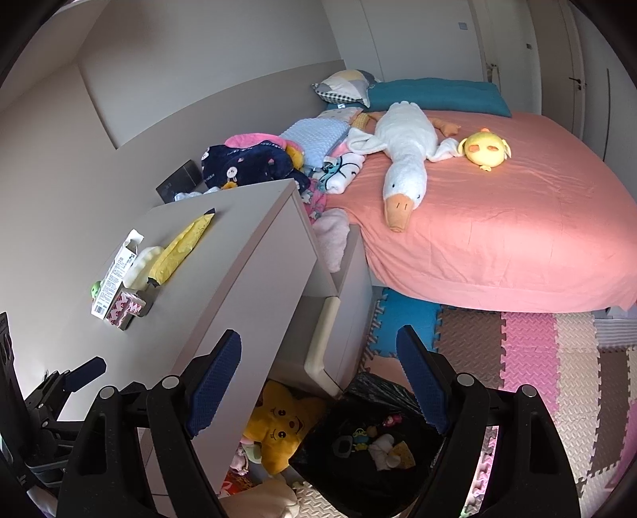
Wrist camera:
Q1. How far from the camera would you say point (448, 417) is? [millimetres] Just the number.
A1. 60

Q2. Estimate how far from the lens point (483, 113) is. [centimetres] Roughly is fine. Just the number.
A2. 114

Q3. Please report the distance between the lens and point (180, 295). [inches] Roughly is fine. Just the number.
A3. 10

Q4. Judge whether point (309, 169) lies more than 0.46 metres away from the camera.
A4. yep

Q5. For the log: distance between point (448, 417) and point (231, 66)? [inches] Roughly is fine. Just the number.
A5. 48

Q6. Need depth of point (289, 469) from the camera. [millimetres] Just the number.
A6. 654

